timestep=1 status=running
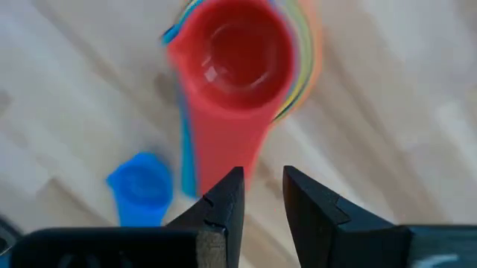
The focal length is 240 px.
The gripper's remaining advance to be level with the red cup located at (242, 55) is 6 cm.
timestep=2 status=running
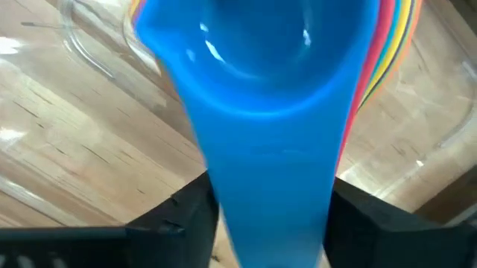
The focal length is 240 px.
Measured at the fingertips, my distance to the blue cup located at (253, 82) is 5 cm.
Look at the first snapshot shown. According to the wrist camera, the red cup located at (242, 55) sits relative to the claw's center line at 5 cm up.
